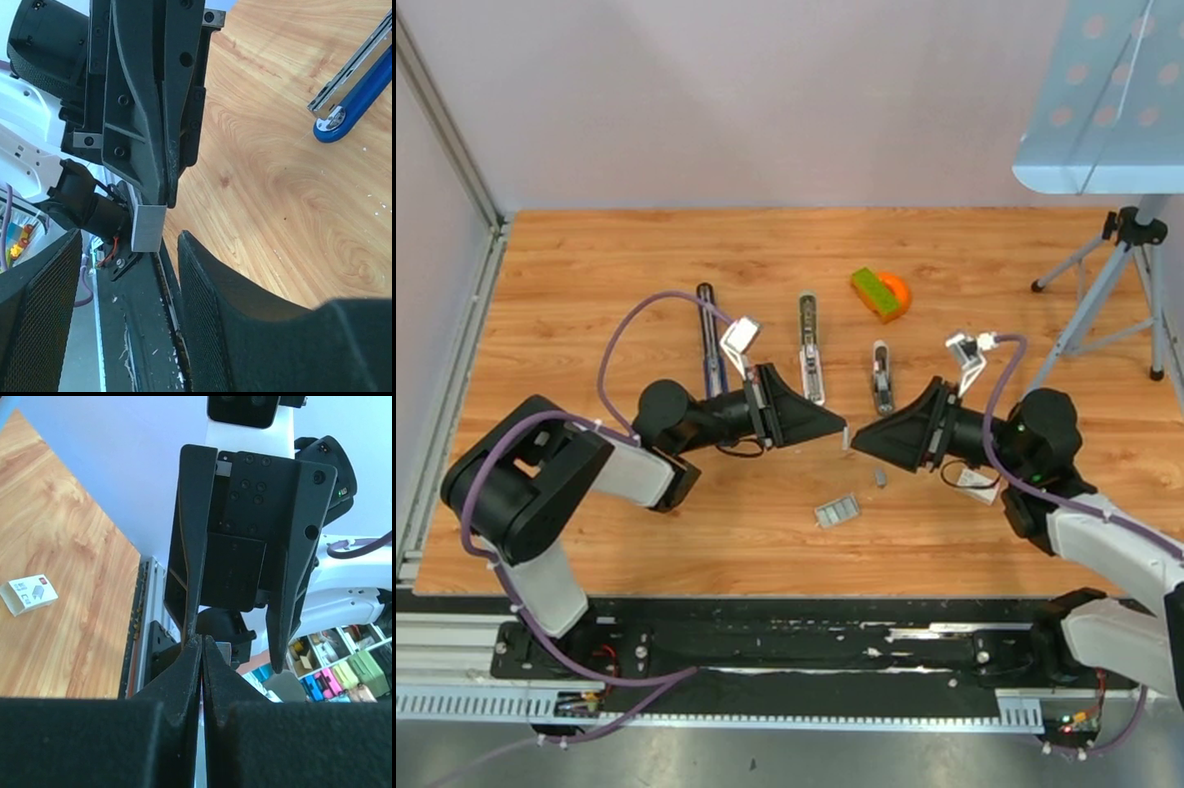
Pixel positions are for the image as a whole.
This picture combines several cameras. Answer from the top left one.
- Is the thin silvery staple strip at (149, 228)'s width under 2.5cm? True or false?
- true
